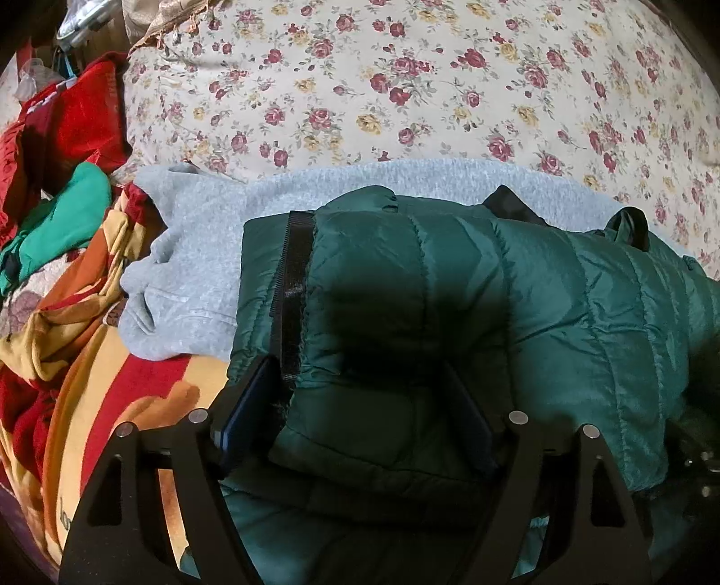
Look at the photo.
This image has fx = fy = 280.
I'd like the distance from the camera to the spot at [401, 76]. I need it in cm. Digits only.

22.8

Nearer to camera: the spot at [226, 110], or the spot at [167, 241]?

spot at [167, 241]

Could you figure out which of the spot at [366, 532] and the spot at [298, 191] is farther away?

spot at [298, 191]

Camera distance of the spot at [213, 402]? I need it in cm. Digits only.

7.6

